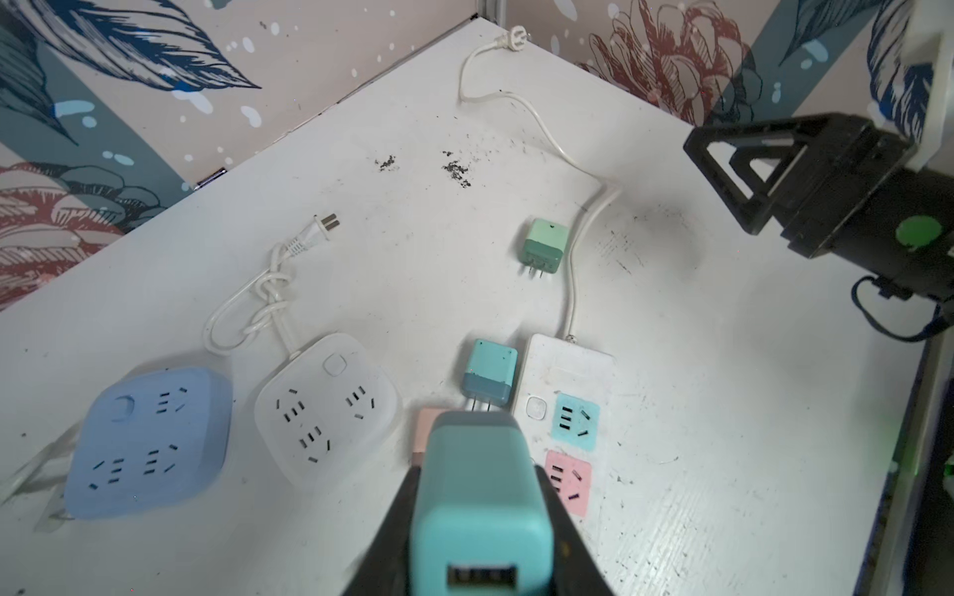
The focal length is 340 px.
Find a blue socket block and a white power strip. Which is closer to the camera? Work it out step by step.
Blue socket block: pixel (148, 439), depth ≈ 26.0 cm
White power strip: pixel (568, 361), depth ≈ 28.7 cm
Comparison: 26.0 < 28.7
Answer: blue socket block
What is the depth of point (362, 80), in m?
0.536
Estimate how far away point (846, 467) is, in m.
0.277
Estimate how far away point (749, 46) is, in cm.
41.6
